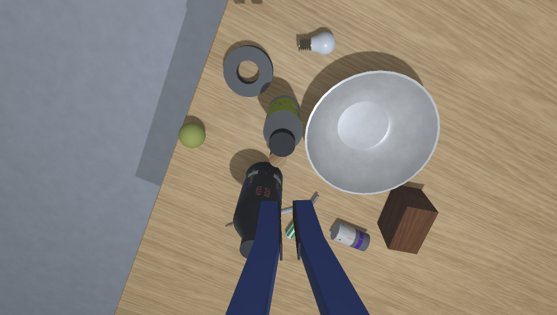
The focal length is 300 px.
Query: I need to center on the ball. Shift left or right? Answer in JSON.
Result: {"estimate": "left"}
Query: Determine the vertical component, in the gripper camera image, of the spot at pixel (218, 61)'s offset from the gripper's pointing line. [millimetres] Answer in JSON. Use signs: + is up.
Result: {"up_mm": 39}
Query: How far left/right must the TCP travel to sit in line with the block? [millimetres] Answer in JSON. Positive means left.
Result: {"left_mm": -196}
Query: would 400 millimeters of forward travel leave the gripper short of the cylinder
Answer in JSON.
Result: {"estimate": false}
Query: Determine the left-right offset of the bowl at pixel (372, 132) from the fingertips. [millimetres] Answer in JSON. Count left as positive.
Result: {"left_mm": -148}
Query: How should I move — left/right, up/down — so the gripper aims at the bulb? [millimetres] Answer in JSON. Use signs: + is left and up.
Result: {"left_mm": -55, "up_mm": 65}
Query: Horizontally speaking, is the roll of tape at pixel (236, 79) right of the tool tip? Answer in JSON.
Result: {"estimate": false}
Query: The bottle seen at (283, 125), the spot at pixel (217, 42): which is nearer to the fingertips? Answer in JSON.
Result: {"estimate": "bottle seen at (283, 125)"}
